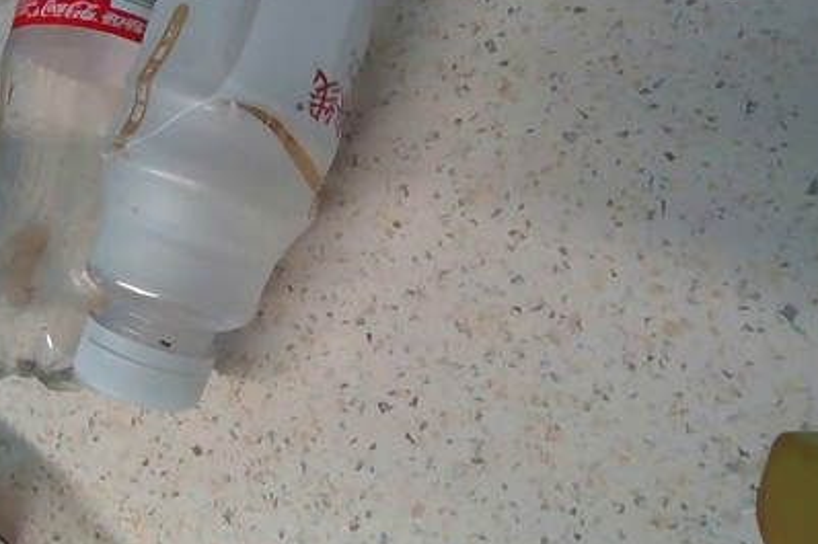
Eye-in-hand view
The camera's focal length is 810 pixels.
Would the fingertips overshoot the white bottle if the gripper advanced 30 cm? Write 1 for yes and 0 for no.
1
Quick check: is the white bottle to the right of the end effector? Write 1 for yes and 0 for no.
0
